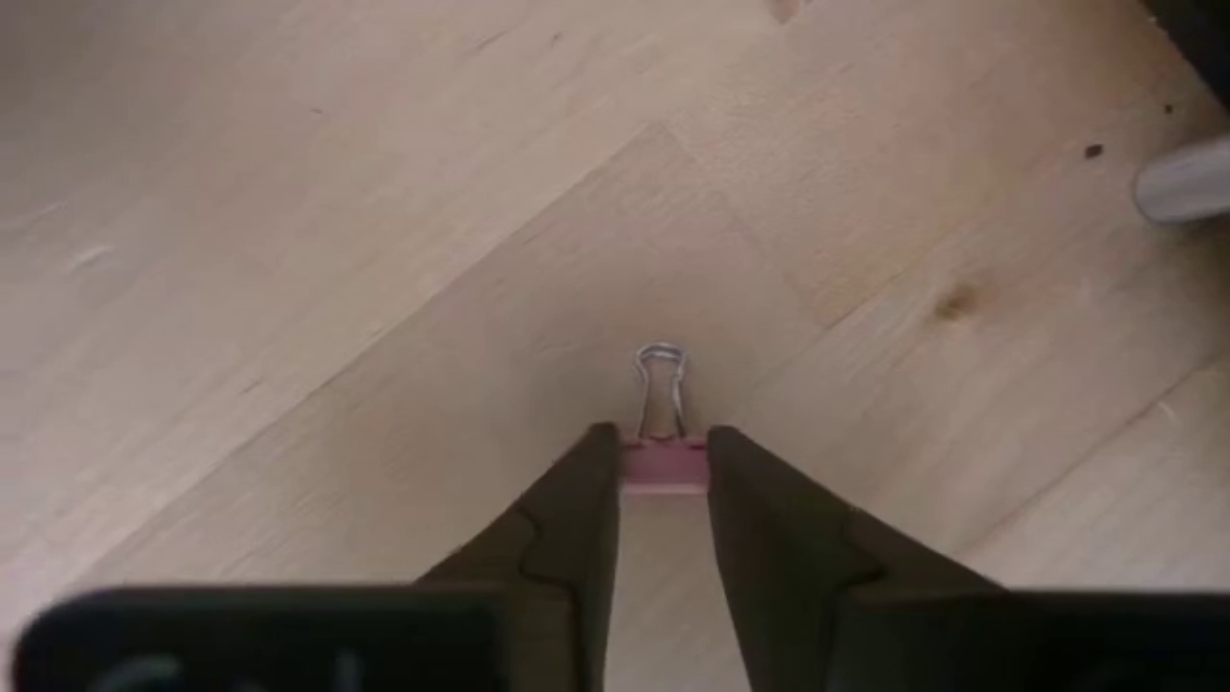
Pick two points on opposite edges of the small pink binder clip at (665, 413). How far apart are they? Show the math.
True size ≈ 2.2 cm
Edge pixels: (665, 345), (665, 493)
Size in pixels = 493 − 345 = 148 px
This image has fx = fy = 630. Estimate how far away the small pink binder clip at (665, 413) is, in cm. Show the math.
Depth = focal length × true size ÷ size in pixels = 630 × 2.2 ÷ 148 = 9.4 cm
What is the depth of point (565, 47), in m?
0.09
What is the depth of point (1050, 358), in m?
0.09
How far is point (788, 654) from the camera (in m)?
0.07
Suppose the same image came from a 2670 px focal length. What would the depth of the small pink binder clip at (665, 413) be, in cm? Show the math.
Depth = focal length × true size ÷ size in pixels = 2670 × 2.2 ÷ 148 = 39.7 cm
